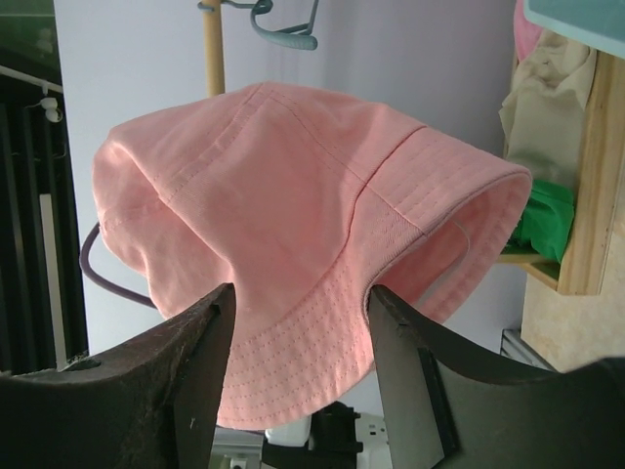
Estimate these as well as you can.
- side shift to align with the pink hat at (x=285, y=150): Left 0.9cm.
- measured depth of the pink hat at (x=285, y=150): 18.6cm.
